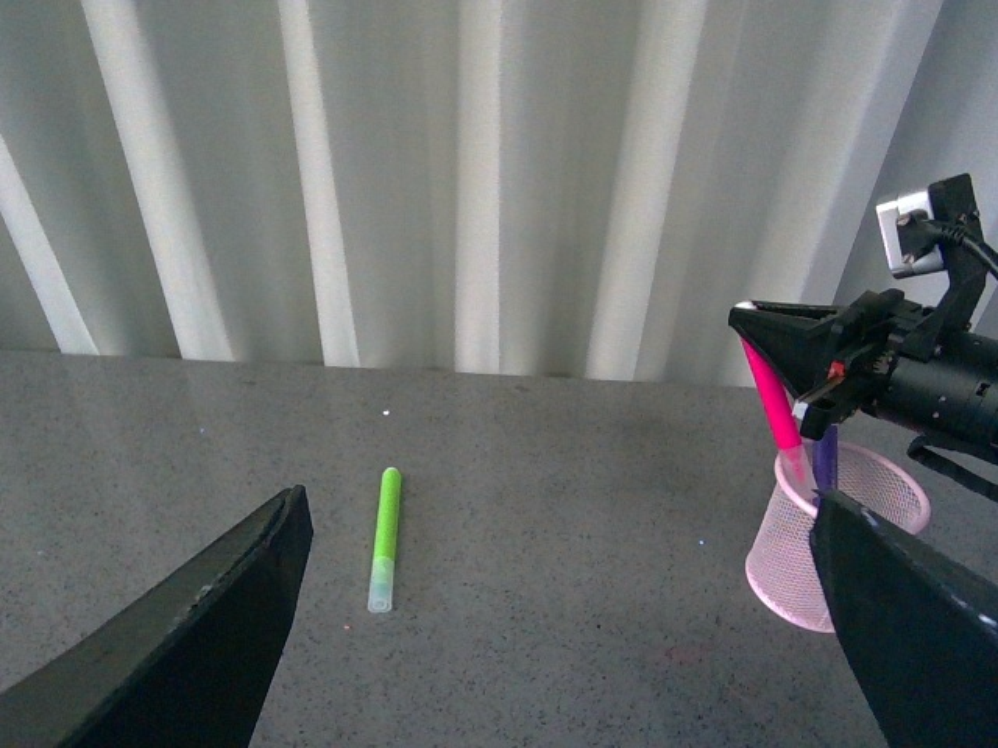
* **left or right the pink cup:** Right.
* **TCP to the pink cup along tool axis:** 211 mm.
